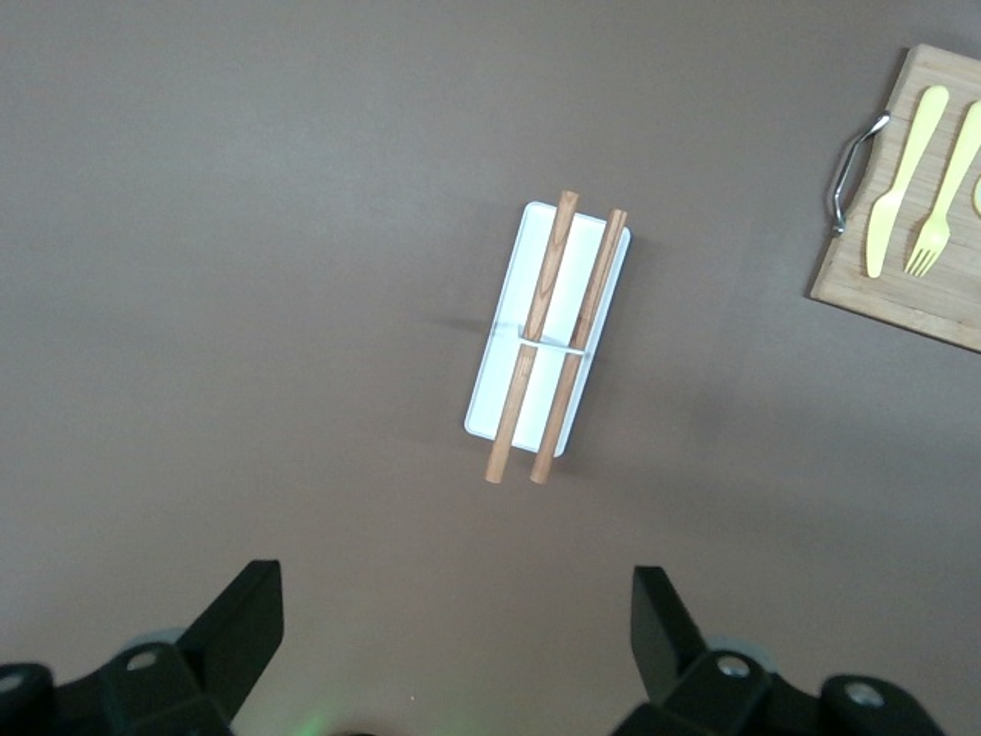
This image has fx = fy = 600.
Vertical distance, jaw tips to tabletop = 45 cm.
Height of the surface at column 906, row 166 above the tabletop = 2 cm.
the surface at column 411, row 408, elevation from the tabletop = 0 cm.
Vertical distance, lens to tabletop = 60 cm.
